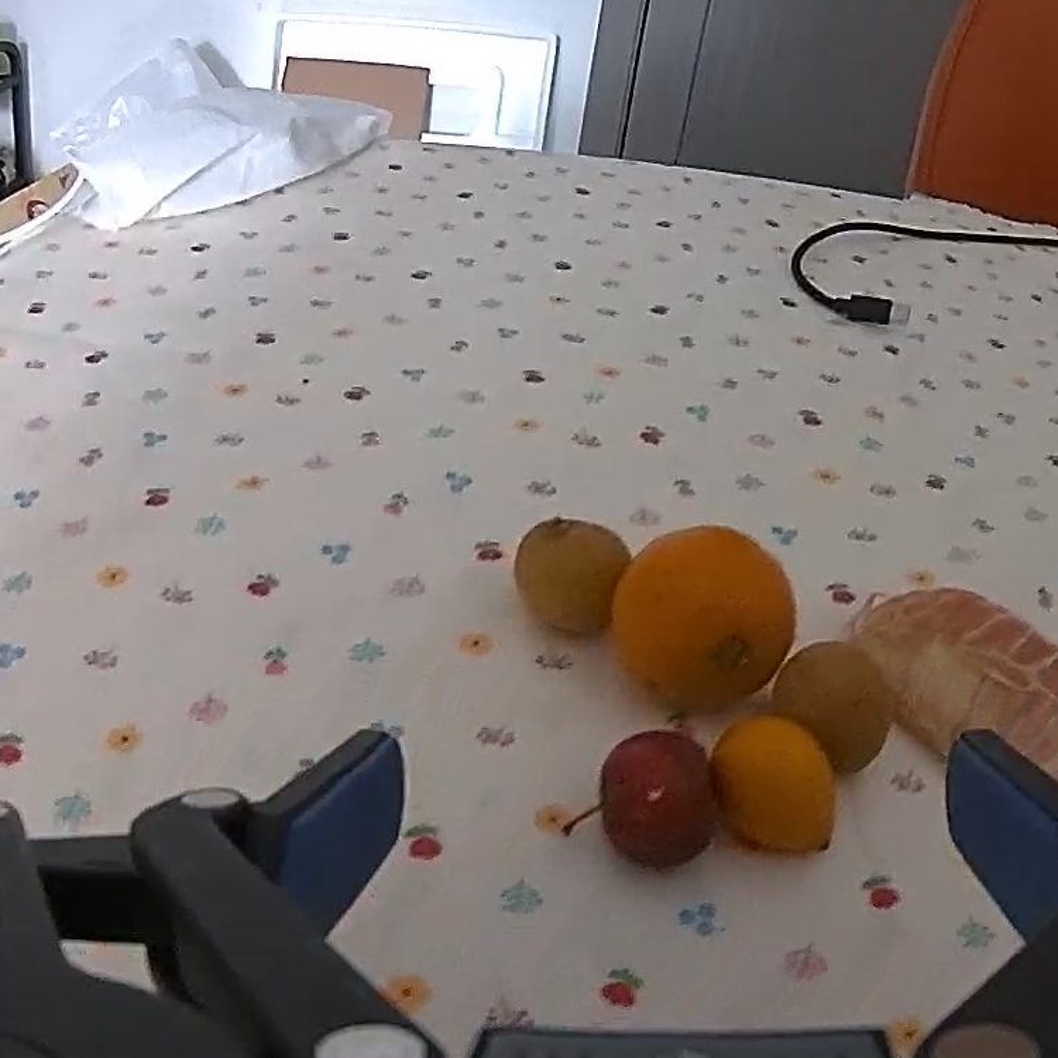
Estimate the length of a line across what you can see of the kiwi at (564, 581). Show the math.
Actual size ≈ 2.5 cm
Opposite edges: (549, 625), (585, 521)
Size in the image = √((585 − 549)² + (625 − 521)²) = 110 px
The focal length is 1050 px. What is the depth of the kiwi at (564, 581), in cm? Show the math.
Depth = focal length × actual size ÷ size in the image = 1050 × 2.5 ÷ 110 = 23.9 cm
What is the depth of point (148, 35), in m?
1.48
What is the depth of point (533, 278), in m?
0.39
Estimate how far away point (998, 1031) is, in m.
0.06
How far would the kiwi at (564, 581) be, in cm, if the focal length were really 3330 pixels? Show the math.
Depth = focal length × actual size ÷ size in the image = 3330 × 2.5 ÷ 110 = 75.7 cm
